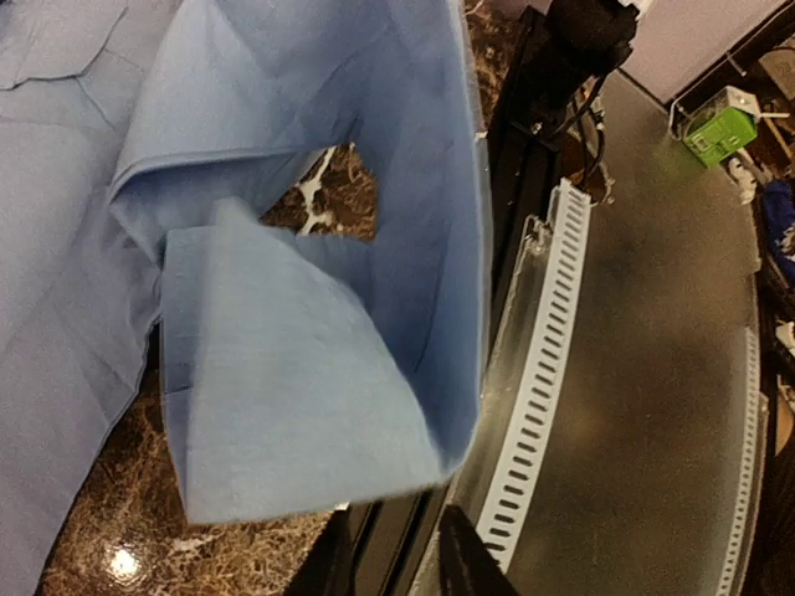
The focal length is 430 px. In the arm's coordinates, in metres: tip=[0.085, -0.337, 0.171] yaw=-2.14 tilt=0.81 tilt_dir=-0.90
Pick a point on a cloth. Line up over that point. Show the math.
Cloth: pixel (78, 288)
Where the gripper would land: (308, 476)
Offset right in the picture ≈ -0.157 m
Offset up in the picture ≈ 0.103 m
Picture right, in the arm's axes = (cos(yaw), sin(yaw)) = (cos(-2.14), sin(-2.14)) = (-0.539, -0.842)
Picture up, in the arm's axes = (-sin(yaw), cos(yaw)) = (0.842, -0.539)
Move = offset right * picture right + offset up * picture up = -0.157 * (-0.539, -0.842) + 0.103 * (0.842, -0.539) = (0.171, 0.077) m
New position = tip + move = (0.085, -0.337) + (0.171, 0.077) = (0.256, -0.260) m
Length of the move = sqrt(0.171^2 + 0.077^2) = 0.188 m
Lined up before moving (within 0.02 m)? 0.188 >= 0.02, so no
